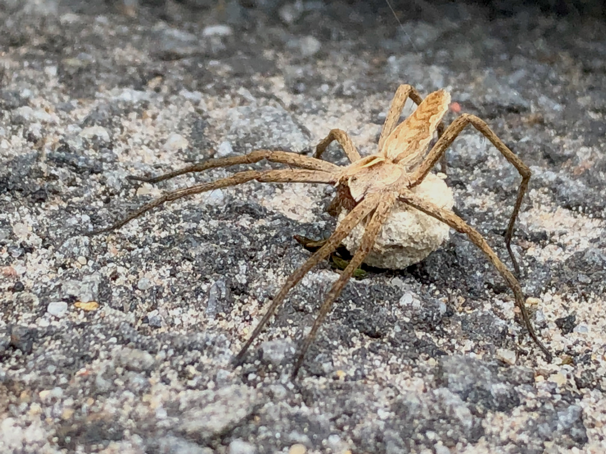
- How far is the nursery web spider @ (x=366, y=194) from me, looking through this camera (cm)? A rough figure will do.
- 9 cm
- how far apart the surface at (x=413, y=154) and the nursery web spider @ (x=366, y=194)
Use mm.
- 9 mm
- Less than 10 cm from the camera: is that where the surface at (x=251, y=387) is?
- yep
